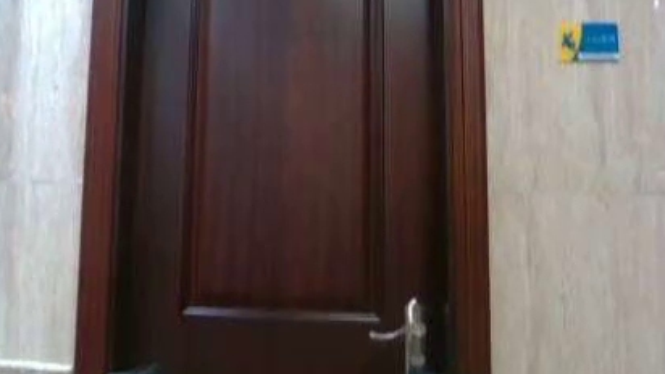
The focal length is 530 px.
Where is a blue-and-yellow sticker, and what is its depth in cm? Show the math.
Location: (586, 42)
Edge pixels: (560, 42), (618, 42)
Span in pixels = 618 - 560 = 58 px
Real span: about 11.8 cm
Distance from the camera = focal length * real span / span in pixels = 530 * 11.8 / 58 = 107.8 cm
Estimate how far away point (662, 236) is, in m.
1.04
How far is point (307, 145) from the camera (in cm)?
121.3
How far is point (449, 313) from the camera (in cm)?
107.5
